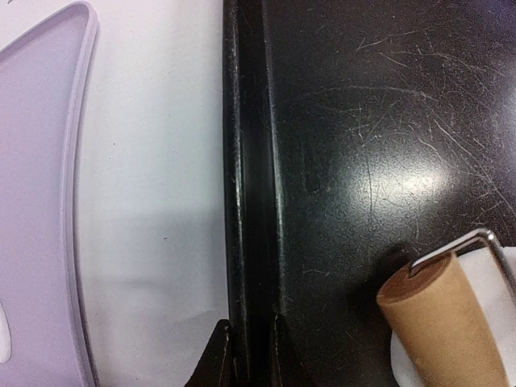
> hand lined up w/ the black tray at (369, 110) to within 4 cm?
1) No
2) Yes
1) No
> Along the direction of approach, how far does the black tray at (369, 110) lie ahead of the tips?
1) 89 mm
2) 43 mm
2) 43 mm
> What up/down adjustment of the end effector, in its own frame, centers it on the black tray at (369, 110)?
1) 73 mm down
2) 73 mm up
2) 73 mm up
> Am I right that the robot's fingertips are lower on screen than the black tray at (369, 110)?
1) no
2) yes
2) yes
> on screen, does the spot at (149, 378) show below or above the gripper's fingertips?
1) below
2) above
1) below
